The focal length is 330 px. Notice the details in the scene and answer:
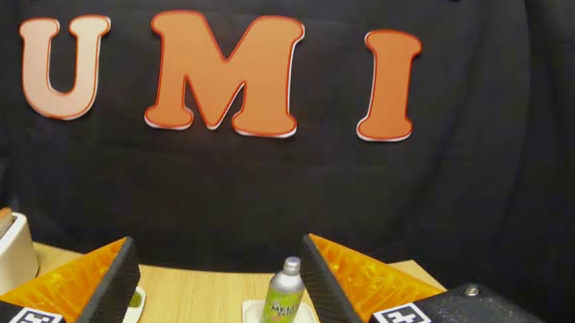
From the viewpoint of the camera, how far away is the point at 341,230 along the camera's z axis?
2.832 ft

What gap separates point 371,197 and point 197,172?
1.477ft

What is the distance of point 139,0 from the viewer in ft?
2.079

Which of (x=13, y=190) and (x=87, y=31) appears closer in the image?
(x=87, y=31)

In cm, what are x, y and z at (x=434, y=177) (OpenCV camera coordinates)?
(41.1, 6.6, 85.4)

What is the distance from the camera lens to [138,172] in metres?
0.761

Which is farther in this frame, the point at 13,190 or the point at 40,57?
the point at 13,190

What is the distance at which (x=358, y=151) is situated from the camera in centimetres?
80.2

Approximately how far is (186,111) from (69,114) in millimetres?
323

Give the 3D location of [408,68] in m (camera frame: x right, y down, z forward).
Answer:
(0.313, -0.249, 0.757)

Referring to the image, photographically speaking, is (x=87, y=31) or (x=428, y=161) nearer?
(x=87, y=31)

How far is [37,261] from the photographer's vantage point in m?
0.544

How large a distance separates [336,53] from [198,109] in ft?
1.178

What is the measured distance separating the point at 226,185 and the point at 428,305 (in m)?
0.732

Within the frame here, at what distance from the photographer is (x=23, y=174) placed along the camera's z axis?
74.0cm

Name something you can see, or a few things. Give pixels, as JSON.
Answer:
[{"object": "white dish", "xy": [134, 306]}]

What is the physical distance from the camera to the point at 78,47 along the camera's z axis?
64.8 cm

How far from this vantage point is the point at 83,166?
74.5 centimetres
